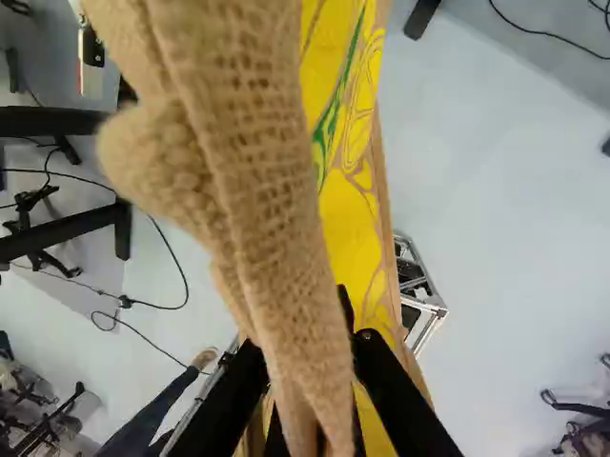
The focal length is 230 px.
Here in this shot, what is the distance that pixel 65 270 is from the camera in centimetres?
151.1

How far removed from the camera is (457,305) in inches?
47.43

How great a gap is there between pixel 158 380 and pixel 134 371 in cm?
23.3

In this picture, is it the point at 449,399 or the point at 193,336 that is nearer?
the point at 449,399

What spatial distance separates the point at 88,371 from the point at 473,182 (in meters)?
3.428

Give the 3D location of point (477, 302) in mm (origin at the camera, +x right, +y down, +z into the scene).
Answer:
(858, 336, 1176)

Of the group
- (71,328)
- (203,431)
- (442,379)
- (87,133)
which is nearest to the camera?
(203,431)

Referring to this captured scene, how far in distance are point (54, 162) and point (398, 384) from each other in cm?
201.7

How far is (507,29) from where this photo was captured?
29.69 inches

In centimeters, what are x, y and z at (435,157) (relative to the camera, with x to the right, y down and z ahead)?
(52.1, -34.2, 96.2)

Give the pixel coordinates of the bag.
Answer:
(257,209)

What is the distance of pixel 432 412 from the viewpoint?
87mm

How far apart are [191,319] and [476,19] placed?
2.139 meters

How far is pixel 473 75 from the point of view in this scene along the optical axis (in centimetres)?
82.8

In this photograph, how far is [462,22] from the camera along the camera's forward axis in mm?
773

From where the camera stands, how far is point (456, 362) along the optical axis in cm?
133.9

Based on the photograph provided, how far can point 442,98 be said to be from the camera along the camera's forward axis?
87.6 cm

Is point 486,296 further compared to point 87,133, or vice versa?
point 486,296
